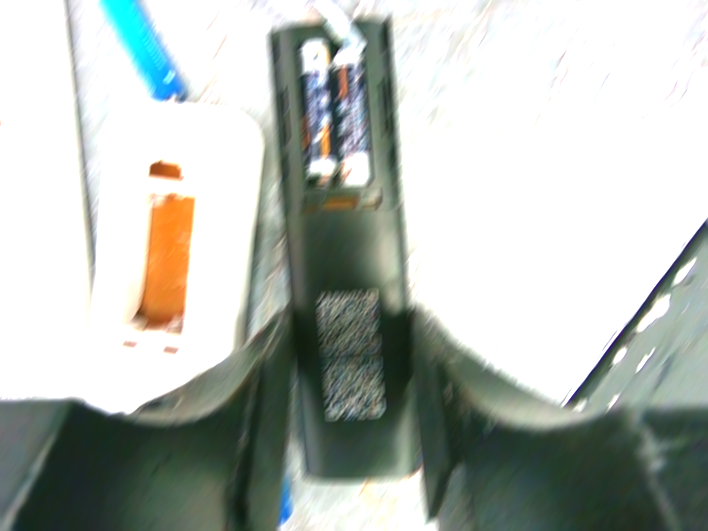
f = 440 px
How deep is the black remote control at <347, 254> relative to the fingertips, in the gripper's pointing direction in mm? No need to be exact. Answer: 10 millimetres.
